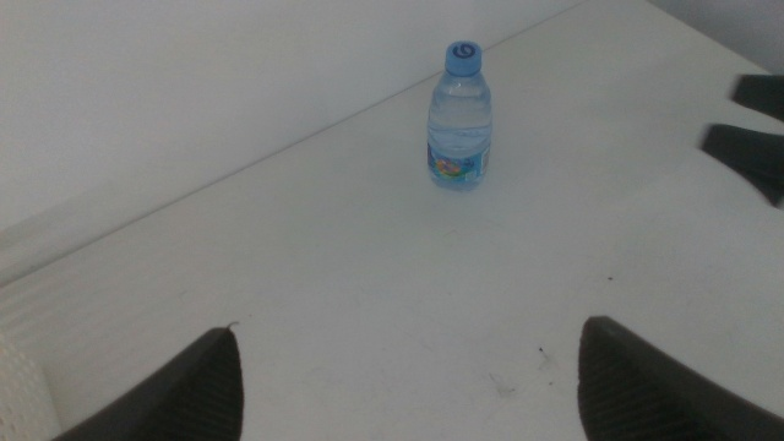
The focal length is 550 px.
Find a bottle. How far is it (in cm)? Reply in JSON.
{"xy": [461, 115], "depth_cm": 50.7}
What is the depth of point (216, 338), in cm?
10.9
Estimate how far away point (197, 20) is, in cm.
50.7
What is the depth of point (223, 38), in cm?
53.4
